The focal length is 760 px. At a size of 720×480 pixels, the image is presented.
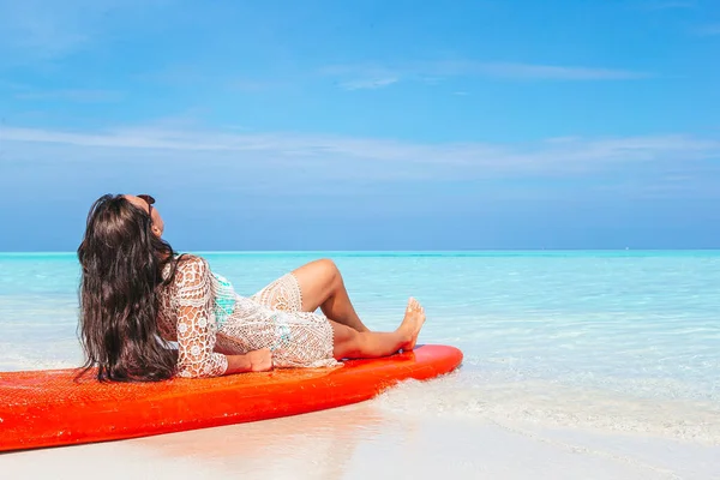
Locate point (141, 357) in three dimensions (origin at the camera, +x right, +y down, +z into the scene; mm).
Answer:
(-887, 474, 3070)

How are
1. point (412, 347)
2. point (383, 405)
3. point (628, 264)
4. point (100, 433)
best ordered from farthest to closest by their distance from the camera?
1. point (628, 264)
2. point (412, 347)
3. point (383, 405)
4. point (100, 433)

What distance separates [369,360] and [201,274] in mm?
1257

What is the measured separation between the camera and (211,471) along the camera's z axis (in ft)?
7.97

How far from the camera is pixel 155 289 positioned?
295cm

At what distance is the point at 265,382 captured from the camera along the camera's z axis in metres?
3.16

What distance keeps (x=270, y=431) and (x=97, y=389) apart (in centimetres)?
69

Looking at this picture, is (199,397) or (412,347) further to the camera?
(412,347)

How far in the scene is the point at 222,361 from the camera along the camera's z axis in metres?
3.15

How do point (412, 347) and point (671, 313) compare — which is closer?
point (412, 347)

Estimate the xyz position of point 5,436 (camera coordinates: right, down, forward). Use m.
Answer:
(-1.21, 0.67, 2.59)

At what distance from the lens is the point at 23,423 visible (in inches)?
103

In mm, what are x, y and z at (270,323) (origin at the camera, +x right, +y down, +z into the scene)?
(-401, 374, 3400)

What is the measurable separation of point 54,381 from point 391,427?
4.58ft

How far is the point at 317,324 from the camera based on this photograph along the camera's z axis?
3.56 metres

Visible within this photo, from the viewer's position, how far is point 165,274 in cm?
296

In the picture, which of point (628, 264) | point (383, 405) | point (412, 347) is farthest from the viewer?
point (628, 264)

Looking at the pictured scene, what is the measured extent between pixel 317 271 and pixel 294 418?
2.67ft

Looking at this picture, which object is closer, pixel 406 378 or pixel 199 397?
pixel 199 397

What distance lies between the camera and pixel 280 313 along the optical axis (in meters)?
3.46

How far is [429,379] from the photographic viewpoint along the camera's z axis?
153 inches

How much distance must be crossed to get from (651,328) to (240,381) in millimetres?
4225

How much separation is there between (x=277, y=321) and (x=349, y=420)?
60cm
